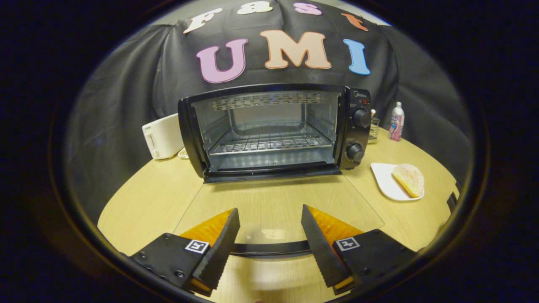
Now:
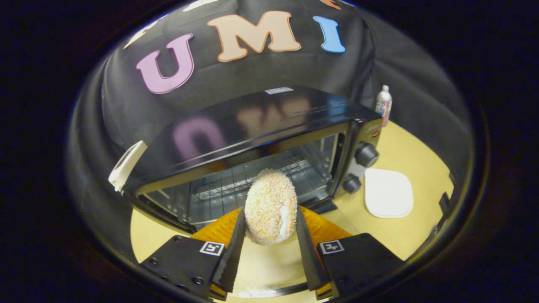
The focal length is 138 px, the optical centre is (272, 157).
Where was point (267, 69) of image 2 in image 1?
[302, 82]
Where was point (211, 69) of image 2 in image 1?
[257, 72]
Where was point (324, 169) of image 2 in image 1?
[331, 133]
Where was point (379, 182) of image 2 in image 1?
[384, 169]
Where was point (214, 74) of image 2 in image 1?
[260, 77]
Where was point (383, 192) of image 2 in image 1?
[388, 177]
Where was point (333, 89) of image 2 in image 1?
hidden
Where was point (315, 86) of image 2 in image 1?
hidden
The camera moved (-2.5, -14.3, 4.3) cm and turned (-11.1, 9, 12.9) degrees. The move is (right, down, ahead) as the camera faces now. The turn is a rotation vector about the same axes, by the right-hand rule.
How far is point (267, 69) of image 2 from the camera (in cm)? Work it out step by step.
Match in image 1: (302, 82)
Lens distortion: too large to triangulate
Depth by eye ≈ 46.2 cm
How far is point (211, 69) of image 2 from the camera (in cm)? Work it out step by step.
Match in image 1: (257, 72)
Lens distortion: too large to triangulate
Depth by eye ≈ 39.2 cm
